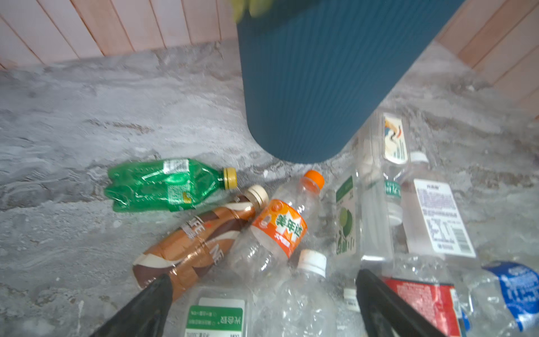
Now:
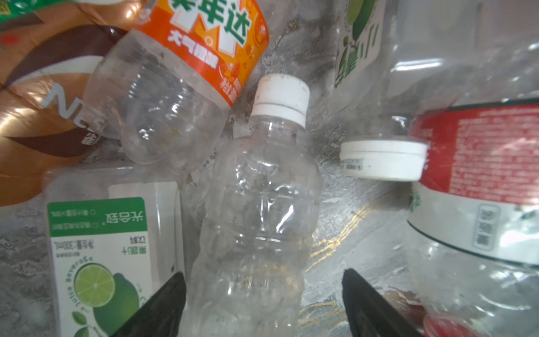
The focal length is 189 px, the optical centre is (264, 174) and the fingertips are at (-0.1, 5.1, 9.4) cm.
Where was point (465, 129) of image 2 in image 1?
[400, 290]
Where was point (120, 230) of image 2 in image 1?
[226, 328]
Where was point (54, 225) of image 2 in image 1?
[190, 320]
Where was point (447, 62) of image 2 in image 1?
[385, 259]
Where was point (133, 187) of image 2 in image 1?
[237, 301]
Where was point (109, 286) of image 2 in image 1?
out of view
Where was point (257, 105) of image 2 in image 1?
[301, 263]
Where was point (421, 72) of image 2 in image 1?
[376, 261]
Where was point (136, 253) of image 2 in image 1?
out of view
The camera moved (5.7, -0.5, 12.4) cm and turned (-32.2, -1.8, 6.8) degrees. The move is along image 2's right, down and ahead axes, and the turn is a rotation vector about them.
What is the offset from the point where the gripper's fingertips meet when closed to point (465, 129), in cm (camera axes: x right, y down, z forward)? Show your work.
Match in image 1: (400, 290)
Lens distortion: small
With the camera's turn undone = (400, 290) rotated by (32.2, 1.8, -6.8) degrees = (396, 158)
Shift in x = 396 - 465 = -69 px
Pixels from centre = 396 - 264 = 132 px
Depth = (focal length * move right - pixels from centre * move ahead) / shift = (189 * 5.7 - 132 * 12.4) / (-69) = (1077.3 - 1636.8) / (-69) = -559.5 / (-69) = 8.1 cm
Right of the camera = (x - centre x) * depth / focal length = (465 - 264) * 8.1 / 189 = 8.6 cm
Down from the camera = (y - centre y) * depth / focal length = (129 - 174) * 8.1 / 189 = -1.9 cm
From the fingertips = (right, down, depth) - fingertips = (8.6, -1.9, 8.1) - (-0.1, 5.1, 9.4) = (8.7, -7.0, -1.3) cm
Would the fingertips close on that exact spot? no
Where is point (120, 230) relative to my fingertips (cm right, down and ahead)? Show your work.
Match in image 1: (226, 328)
Lens distortion: small
With the camera's turn undone = (226, 328) rotated by (32.2, 1.8, -6.8) degrees = (249, 199)
Shift in x = 249 - 120 = 129 px
Pixels from centre = 249 - 264 = -15 px
Depth = (focal length * move right - pixels from centre * move ahead) / shift = (189 * 5.7 - (-15) * 12.4) / 129 = (1077.3 - (-186)) / 129 = 1263.3 / 129 = 9.8 cm
Right of the camera: about -7.5 cm
Down from the camera: about 2.7 cm
From the fingertips = (right, down, depth) - fingertips = (-7.5, 2.7, 9.8) - (-0.1, 5.1, 9.4) = (-7.4, -2.4, 0.4) cm
Would the fingertips close on that exact spot? no
